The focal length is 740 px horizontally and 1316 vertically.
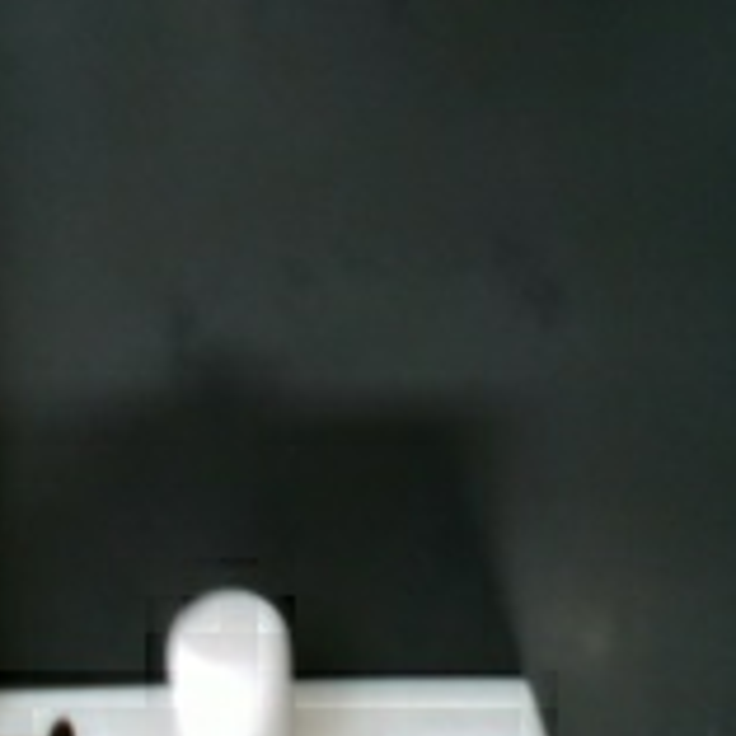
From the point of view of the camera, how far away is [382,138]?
0.132 meters

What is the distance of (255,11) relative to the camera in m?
0.127

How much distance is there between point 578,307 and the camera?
0.139 m

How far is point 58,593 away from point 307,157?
6.8 cm

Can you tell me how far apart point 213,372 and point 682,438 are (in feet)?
0.293

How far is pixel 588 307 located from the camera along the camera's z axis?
0.456 ft

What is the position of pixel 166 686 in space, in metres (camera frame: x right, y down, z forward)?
(-0.041, 0.036, 0.147)

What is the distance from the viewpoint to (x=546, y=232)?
136 mm

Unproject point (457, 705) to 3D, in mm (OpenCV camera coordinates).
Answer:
(18, 38, 146)

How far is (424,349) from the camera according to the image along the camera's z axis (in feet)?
0.454

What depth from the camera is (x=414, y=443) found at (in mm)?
141

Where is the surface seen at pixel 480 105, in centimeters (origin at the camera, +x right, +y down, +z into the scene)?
(2.0, -2.6, 13.2)

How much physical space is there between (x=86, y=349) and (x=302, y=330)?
0.040 meters

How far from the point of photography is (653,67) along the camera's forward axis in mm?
133

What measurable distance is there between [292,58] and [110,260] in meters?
0.039

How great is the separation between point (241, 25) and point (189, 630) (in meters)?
0.058

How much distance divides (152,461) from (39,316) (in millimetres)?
25

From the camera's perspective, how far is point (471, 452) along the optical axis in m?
0.142
